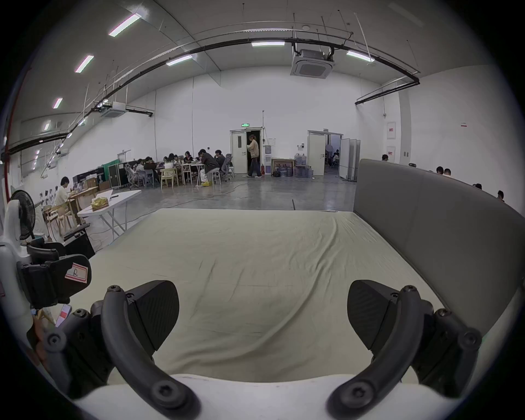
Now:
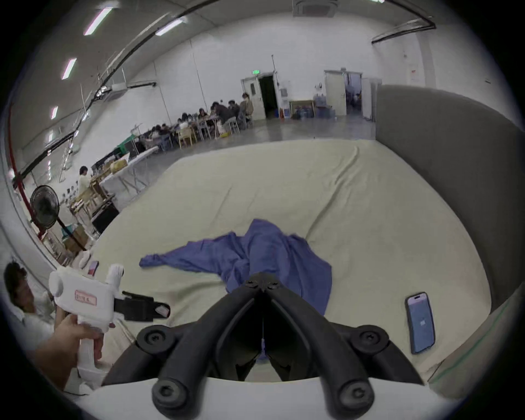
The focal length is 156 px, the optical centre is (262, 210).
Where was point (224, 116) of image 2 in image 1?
[208, 165]
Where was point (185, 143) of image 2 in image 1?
[167, 183]
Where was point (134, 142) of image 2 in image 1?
[118, 168]
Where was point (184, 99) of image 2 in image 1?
[174, 137]
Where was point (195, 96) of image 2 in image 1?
[185, 136]
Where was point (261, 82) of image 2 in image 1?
[248, 136]
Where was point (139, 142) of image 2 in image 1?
[122, 170]
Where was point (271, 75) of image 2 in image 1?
[258, 129]
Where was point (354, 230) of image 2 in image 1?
[332, 318]
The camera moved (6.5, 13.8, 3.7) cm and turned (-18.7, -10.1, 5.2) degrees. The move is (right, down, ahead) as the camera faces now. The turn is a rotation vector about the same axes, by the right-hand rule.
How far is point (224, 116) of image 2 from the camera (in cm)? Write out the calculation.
In image 1: (208, 165)
Lens distortion: too large to triangulate
Depth: about 411.5 cm
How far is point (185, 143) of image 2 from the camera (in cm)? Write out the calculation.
In image 1: (167, 183)
Lens distortion: too large to triangulate
Depth: about 507.7 cm
